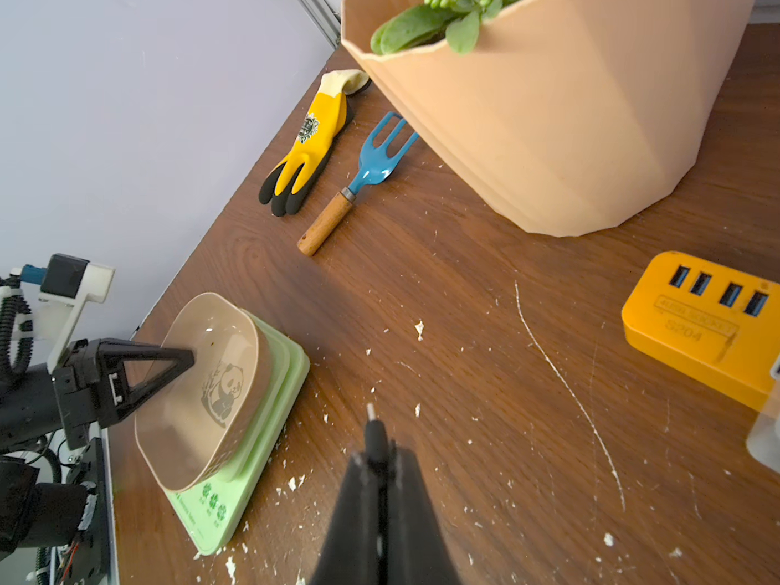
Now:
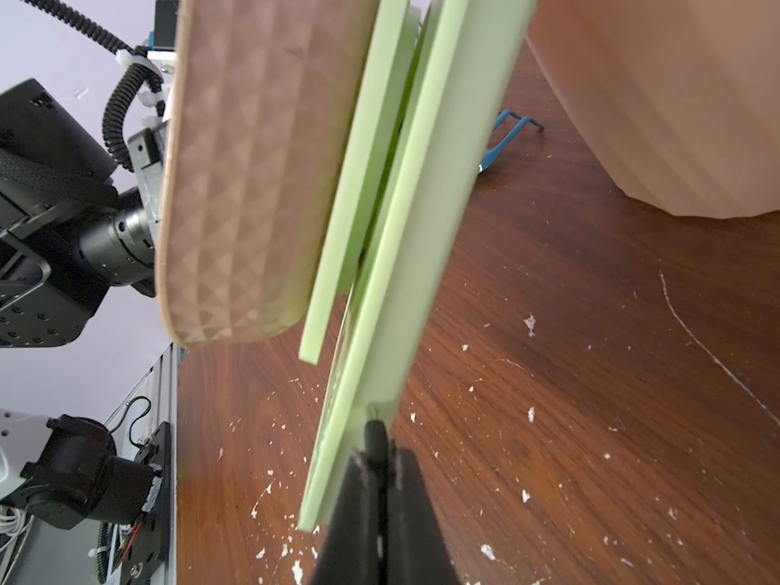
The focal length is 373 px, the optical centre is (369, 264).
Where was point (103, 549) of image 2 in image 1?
[43, 571]
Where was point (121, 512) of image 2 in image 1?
[56, 535]
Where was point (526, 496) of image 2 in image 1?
hidden
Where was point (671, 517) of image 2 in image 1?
[508, 487]
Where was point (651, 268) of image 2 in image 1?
[508, 278]
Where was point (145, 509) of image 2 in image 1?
[82, 528]
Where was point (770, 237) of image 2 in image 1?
[589, 254]
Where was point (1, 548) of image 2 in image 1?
out of view
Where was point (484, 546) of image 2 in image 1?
hidden
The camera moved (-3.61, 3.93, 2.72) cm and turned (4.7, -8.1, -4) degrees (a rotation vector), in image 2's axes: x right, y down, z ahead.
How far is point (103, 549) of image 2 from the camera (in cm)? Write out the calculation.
Same point in image 1: (43, 571)
Lens distortion: small, but non-square pixels can throw off triangulation
Estimated depth ≈ 48.3 cm
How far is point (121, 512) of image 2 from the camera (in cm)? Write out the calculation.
Same point in image 1: (56, 535)
Lens distortion: small, but non-square pixels can throw off triangulation
Estimated depth ≈ 44.5 cm
